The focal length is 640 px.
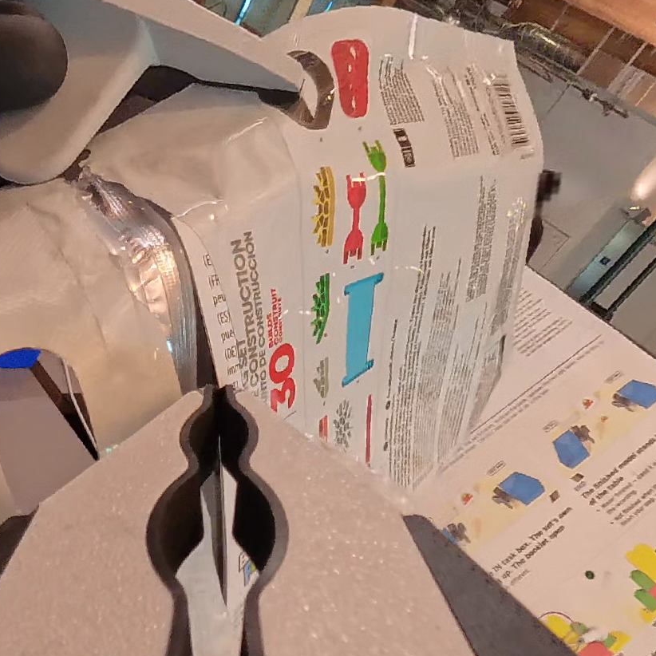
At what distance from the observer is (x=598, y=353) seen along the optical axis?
580mm

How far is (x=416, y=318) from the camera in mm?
230

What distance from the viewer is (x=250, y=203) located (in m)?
0.169

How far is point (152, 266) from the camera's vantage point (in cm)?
14.8

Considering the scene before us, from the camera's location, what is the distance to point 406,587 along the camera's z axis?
8.0 centimetres

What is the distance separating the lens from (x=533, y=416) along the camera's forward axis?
0.539 metres

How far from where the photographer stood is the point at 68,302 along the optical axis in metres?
0.134

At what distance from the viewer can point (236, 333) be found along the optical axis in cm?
16.4

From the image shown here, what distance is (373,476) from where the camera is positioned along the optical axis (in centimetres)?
23.2

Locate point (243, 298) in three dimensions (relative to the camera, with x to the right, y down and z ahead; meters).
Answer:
(-0.022, -0.006, 0.166)
